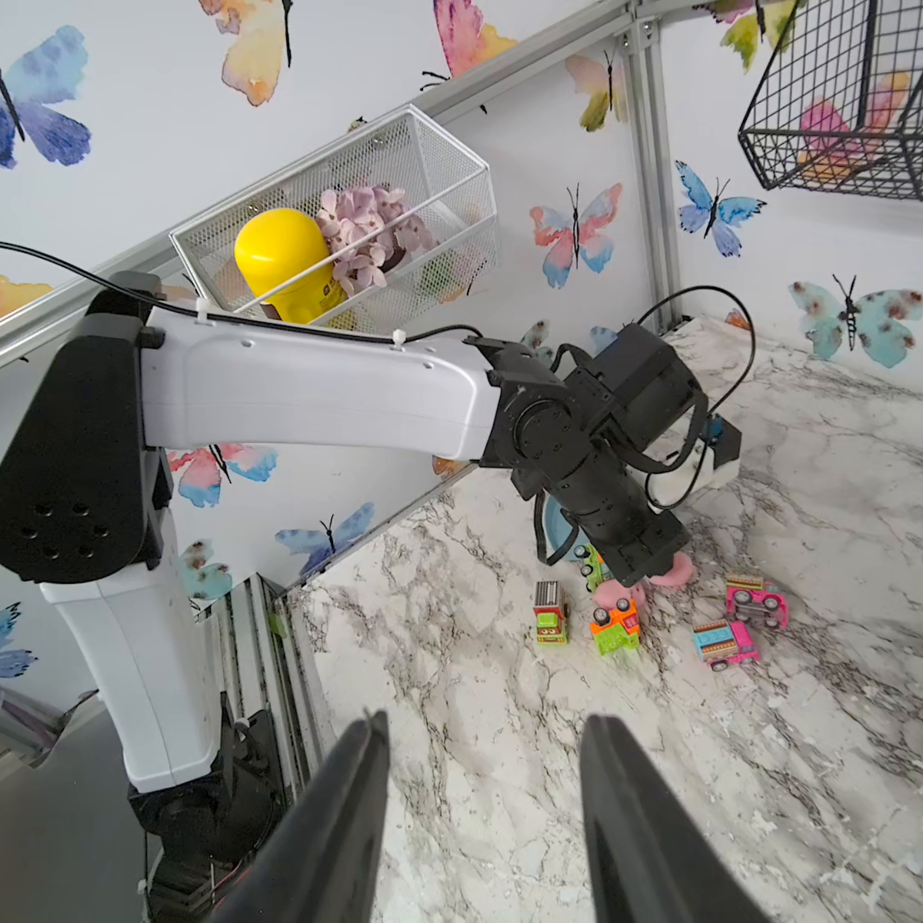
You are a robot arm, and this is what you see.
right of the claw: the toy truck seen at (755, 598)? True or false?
true
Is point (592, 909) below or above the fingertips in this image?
Point (592, 909) appears below the fingertips in the image.
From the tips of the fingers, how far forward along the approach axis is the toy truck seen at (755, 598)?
Looks like 288 millimetres.
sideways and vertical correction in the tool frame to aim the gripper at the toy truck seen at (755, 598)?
The gripper should go 243 millimetres to the right and 211 millimetres down.
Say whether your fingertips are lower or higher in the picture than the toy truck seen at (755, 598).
In the picture, the fingertips appear lower than the toy truck seen at (755, 598).
